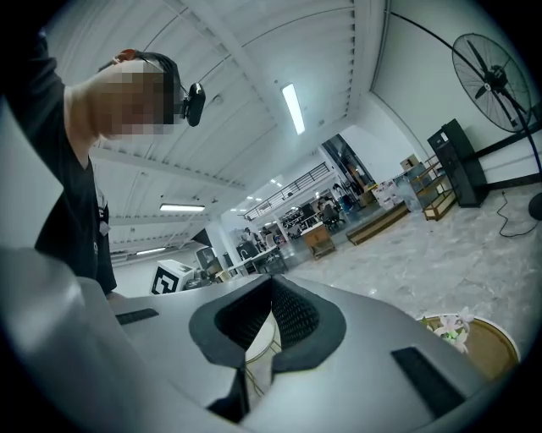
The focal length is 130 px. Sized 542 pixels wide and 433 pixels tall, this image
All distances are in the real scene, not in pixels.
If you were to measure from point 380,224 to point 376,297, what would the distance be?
6.779 ft

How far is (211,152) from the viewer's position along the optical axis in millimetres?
2186

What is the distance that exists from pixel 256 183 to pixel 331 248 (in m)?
2.954

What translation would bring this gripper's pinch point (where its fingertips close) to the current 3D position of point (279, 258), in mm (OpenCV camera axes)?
(255, 1319, 3590)

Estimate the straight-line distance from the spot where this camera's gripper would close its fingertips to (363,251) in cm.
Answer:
259.9

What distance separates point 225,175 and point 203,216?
84.92 inches

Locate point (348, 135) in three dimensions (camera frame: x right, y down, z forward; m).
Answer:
(2.695, -2.703, 3.695)

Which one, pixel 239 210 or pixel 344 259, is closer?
pixel 344 259

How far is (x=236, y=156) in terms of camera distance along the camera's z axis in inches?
105.74

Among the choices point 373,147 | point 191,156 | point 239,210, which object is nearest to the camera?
point 191,156

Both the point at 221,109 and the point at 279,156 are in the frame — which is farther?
the point at 279,156

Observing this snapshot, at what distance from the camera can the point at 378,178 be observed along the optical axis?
11.369 feet

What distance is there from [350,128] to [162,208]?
18.484ft

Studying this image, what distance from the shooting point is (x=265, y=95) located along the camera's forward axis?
1576mm

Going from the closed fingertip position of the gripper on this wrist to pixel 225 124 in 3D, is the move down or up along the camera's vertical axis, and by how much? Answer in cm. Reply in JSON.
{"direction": "up", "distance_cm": 149.5}

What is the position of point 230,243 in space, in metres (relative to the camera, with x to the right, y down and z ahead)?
(-1.448, 1.085, 4.356)

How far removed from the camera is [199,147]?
6.309 feet

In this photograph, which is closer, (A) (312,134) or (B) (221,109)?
(B) (221,109)

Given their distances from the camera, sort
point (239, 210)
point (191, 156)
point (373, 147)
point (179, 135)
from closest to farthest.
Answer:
point (179, 135) < point (191, 156) < point (373, 147) < point (239, 210)

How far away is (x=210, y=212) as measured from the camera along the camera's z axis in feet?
14.790

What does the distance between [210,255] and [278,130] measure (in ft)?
18.407

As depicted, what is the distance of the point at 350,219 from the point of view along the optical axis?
396.5 centimetres

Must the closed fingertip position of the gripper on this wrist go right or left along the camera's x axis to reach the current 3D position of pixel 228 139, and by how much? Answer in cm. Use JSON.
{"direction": "left", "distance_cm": 79.0}

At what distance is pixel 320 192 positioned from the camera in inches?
230.11

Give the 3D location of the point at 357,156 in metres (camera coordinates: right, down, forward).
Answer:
(3.489, -2.263, 4.371)

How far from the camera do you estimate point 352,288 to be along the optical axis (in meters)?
1.280

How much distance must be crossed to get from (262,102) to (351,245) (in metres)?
3.336
